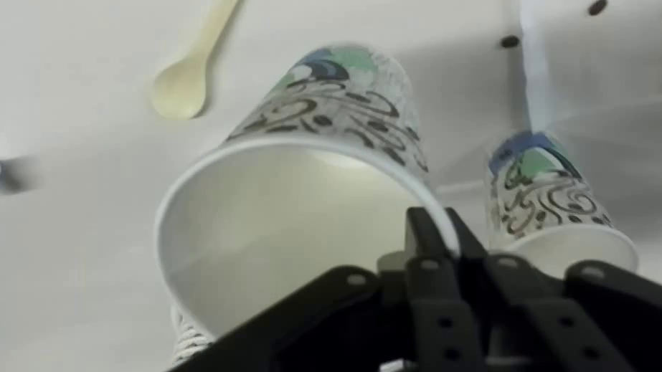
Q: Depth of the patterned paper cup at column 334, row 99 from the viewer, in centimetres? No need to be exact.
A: 16 centimetres
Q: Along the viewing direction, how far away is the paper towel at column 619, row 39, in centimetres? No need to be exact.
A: 33 centimetres
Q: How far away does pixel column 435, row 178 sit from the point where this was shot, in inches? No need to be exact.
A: 16 inches
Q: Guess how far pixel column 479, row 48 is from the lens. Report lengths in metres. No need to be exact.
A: 0.34 metres
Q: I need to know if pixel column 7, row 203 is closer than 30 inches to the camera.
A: yes
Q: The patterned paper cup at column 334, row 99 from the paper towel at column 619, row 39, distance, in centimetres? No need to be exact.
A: 26 centimetres
